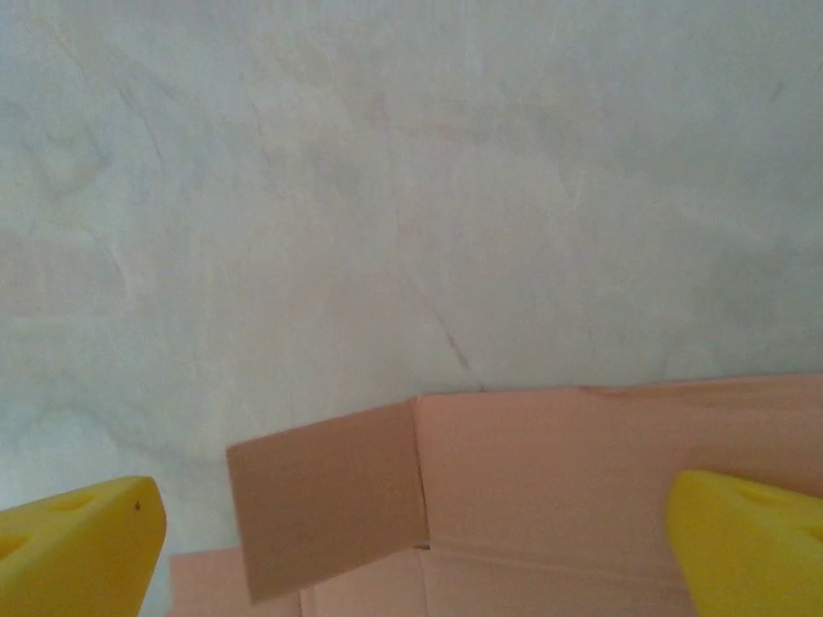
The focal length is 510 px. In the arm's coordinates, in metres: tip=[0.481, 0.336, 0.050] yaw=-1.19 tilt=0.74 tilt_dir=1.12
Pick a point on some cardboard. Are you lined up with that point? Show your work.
Cardboard: at (547, 482)
Spot straight below the gripper: (479, 466)
Error right in the picture ~ 0.015 m
Error up in the picture ~ -0.003 m
Picture right, in the arm's axes = (cos(yaw), sin(yaw)) = (cos(-1.19), sin(-1.19)) = (0.372, -0.928)
Picture up, in the arm's axes = (-sin(yaw), cos(yaw)) = (0.928, 0.372)
Move = error right * picture right + error up * picture up = 0.015 * (0.372, -0.928) + (-0.003) * (0.928, 0.372) = (0.003, -0.015) m
New position = tip + move = (0.481, 0.336) + (0.003, -0.015) = (0.484, 0.321) m
Distance to move = sqrt(0.003**2 + (-0.015)**2) = 0.015 m
Lined up (within 0.02 m)? 0.015 < 0.02, so yes
